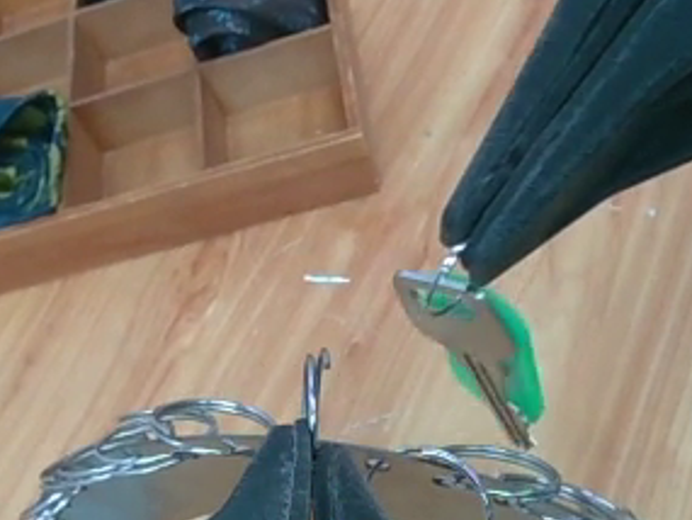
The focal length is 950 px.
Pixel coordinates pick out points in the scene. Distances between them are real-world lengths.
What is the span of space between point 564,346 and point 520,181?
328 millimetres

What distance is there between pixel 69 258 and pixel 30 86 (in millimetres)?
148

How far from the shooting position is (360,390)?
0.474m

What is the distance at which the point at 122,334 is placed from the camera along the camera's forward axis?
53.1cm

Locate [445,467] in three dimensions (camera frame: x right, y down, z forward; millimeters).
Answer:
(16, 34, 156)

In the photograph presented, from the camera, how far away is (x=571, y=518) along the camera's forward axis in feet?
0.552

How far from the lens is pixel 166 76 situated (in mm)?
566

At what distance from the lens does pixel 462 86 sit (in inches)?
22.43

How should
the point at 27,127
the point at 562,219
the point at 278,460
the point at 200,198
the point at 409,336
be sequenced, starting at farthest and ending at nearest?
the point at 27,127 > the point at 200,198 > the point at 409,336 > the point at 562,219 > the point at 278,460

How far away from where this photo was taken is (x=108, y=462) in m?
0.169

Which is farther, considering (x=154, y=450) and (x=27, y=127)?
(x=27, y=127)

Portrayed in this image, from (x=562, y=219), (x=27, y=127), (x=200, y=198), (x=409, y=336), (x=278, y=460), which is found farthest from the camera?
(x=27, y=127)

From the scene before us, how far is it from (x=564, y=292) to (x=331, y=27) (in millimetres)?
204

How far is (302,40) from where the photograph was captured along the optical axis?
55.7cm

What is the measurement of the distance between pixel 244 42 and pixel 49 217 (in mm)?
150

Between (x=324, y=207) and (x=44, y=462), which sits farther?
(x=324, y=207)

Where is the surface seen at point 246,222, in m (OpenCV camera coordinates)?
(-0.057, -0.021, 0.548)

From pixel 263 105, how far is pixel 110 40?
0.126 meters

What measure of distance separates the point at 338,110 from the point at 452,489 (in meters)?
0.435

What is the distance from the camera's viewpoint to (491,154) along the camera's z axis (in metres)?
0.148

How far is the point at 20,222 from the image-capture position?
0.530 meters

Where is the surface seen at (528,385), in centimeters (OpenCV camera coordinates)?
(3.3, 2.3, 17.3)

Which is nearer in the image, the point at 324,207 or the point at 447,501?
the point at 447,501
